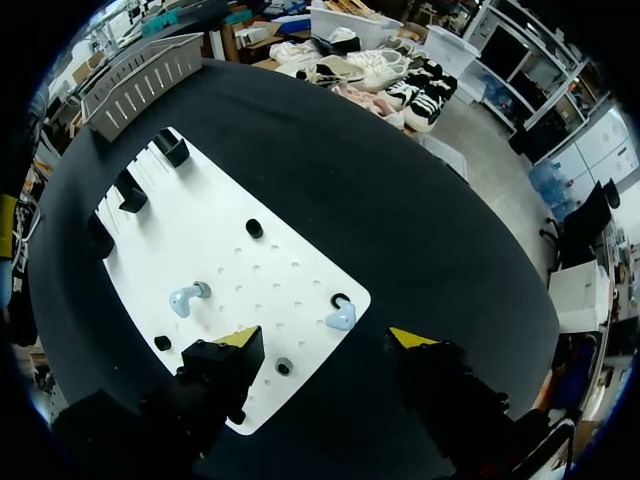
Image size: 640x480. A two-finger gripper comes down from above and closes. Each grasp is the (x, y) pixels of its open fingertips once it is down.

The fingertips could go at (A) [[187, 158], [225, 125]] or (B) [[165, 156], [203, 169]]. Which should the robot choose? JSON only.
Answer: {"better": "B", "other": "finger_hits_object"}

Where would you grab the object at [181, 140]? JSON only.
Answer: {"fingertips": [[164, 180], [202, 143]]}

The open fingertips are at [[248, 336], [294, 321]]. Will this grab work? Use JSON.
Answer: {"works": false, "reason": "misses"}

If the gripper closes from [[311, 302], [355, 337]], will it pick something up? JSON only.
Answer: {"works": true}

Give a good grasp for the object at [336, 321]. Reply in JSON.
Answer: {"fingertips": [[290, 308], [377, 321]]}

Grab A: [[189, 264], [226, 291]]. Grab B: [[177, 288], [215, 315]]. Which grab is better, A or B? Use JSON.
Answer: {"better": "B", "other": "slips"}

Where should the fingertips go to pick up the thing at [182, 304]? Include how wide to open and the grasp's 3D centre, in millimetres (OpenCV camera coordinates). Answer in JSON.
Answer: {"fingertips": [[184, 331], [210, 262]], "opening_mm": 56, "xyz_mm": [-92, 33, 128]}

